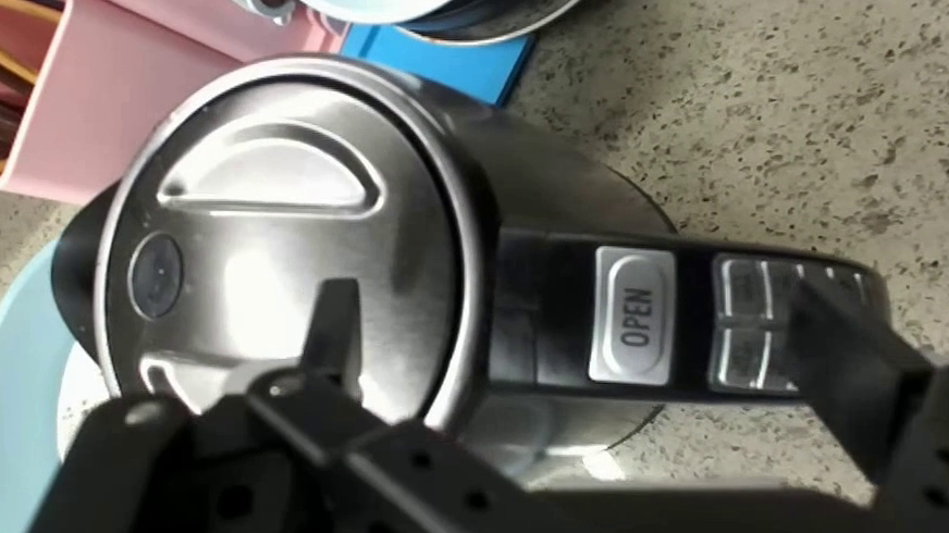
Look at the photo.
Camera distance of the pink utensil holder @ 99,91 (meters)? Maybe 0.370 meters.
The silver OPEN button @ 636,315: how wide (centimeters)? I'd say 1.7 centimeters.
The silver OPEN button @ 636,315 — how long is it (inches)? About 1.1 inches.
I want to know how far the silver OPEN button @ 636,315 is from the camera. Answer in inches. 6.7 inches, roughly.
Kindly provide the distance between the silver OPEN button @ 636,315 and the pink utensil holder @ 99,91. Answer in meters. approx 0.293 meters
